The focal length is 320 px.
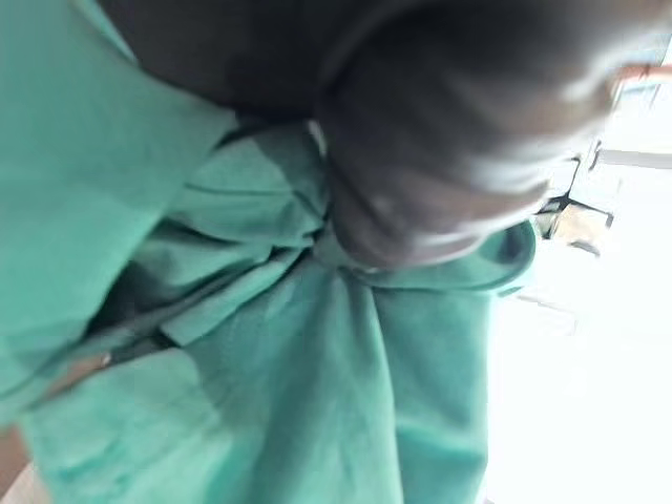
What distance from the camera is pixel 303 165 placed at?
0.081m

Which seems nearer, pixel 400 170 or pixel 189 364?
pixel 400 170

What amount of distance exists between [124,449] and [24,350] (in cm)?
3.0

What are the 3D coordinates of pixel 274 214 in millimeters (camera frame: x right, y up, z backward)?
(-19, 13, -85)

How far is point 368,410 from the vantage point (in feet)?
0.282

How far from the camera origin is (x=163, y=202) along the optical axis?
7.3 cm

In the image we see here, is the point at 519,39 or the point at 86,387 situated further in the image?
the point at 86,387

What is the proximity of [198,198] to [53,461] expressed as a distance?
0.062 meters

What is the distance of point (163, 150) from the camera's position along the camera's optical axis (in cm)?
7.0

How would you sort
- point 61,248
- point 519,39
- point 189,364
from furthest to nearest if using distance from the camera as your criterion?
point 189,364
point 61,248
point 519,39

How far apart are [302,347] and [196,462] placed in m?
0.037

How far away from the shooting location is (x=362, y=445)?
8.2 centimetres

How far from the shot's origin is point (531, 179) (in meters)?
0.060

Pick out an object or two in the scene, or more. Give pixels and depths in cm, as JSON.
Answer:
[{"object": "green cloth", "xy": [315, 399], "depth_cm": 8.4}]

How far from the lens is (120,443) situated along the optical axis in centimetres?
7.1

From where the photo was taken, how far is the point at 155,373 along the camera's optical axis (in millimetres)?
80

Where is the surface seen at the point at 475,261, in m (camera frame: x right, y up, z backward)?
(0.043, 0.000, -0.103)

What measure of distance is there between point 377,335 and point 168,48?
8.5 cm
